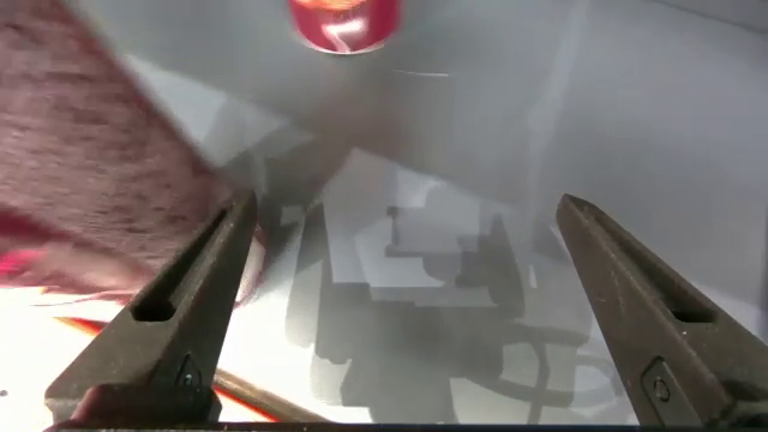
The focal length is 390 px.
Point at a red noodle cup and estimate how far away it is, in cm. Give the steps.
Pixel: (342, 25)
Edge pixels: (297, 27), (396, 27)
Apparent size = 396 − 297 = 99 px
Real size ≈ 5.8 cm
Depth = focal length × real size / apparent size = 390 × 5.8 / 99 = 22.8 cm
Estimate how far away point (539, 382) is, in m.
0.17
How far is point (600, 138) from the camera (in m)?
0.21
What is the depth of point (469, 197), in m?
0.20
